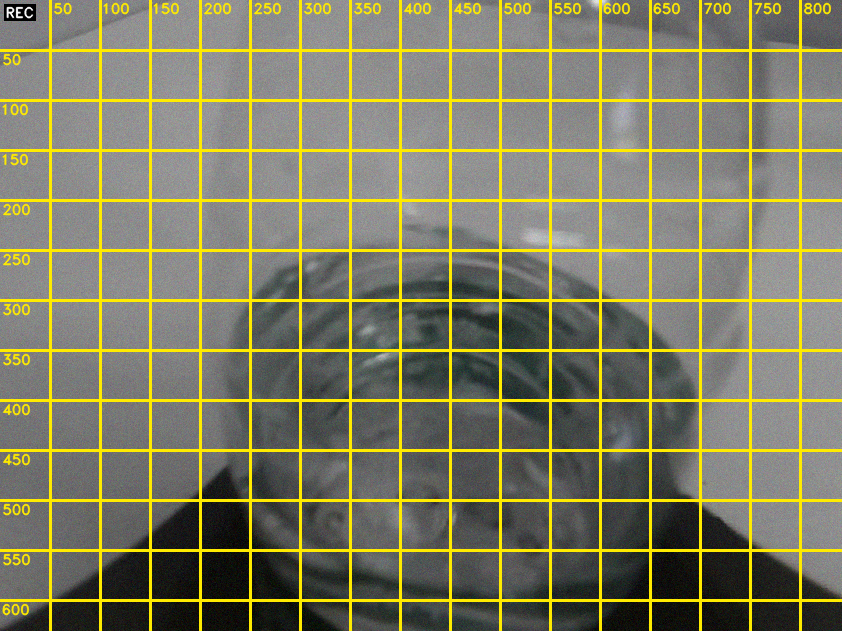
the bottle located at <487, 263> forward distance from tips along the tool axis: 16 cm.
